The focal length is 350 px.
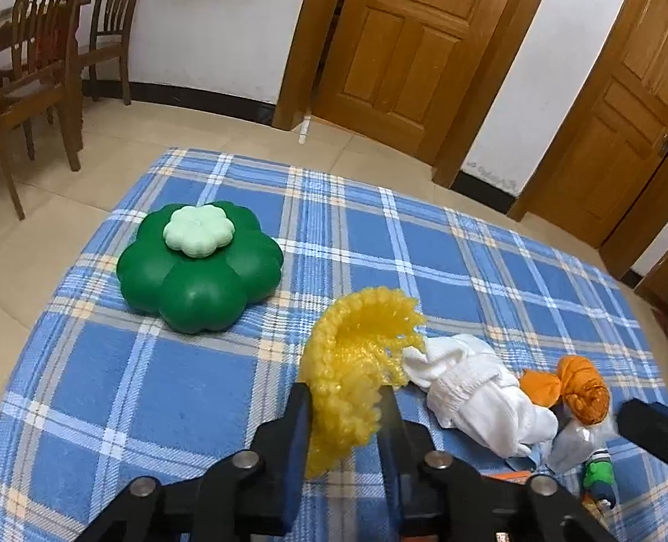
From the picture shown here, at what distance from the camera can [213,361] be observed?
0.527 ft

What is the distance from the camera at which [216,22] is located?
136.8 cm

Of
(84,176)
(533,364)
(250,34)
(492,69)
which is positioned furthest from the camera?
(250,34)

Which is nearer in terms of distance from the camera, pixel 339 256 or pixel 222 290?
pixel 222 290

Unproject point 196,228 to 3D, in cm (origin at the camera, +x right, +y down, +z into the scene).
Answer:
(-7.2, -2.3, 17.0)

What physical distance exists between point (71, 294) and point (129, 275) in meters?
0.049

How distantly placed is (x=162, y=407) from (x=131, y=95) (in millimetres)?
2278

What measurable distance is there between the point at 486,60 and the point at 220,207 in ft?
5.507

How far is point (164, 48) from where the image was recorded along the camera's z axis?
1479mm

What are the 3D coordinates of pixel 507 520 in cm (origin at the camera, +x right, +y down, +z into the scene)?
(3.9, 5.5, 5.5)

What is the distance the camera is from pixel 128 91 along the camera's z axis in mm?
1602

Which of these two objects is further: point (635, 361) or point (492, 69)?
point (492, 69)

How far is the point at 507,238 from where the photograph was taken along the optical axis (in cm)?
33.1

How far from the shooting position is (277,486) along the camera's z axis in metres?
0.065

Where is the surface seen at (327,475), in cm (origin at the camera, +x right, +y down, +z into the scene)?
(-0.3, 9.0, 13.4)

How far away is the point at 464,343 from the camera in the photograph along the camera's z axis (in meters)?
0.167

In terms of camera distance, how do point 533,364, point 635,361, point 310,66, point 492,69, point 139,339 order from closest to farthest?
point 139,339
point 533,364
point 635,361
point 492,69
point 310,66

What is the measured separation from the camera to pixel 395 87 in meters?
1.680

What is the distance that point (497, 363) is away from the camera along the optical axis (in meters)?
0.155

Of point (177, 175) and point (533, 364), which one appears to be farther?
point (177, 175)

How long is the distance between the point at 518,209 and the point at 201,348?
1871mm

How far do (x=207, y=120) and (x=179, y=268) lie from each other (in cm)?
178.9

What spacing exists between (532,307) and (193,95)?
1.987 metres
